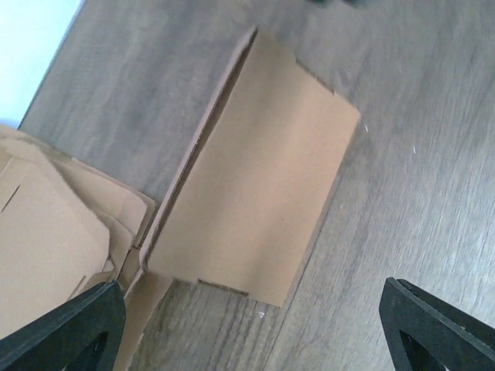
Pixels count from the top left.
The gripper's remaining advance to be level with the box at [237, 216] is 5.6 in.
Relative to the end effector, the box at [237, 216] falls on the left.
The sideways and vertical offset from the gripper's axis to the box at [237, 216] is 0.4 in to the left and 2.1 in down.
